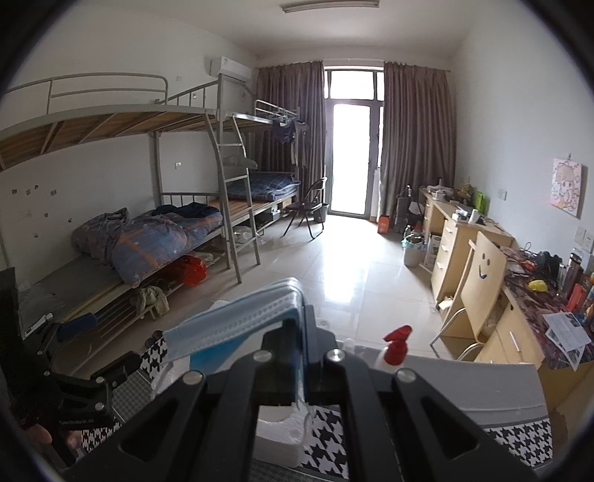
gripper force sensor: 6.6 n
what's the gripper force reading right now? the gripper force sensor reads 6.6 n.
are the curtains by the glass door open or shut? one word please open
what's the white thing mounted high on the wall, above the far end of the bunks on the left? an air conditioner
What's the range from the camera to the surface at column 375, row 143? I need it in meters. 3.21
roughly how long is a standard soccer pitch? a standard soccer pitch is usually about 105 metres long.
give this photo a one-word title dormitory
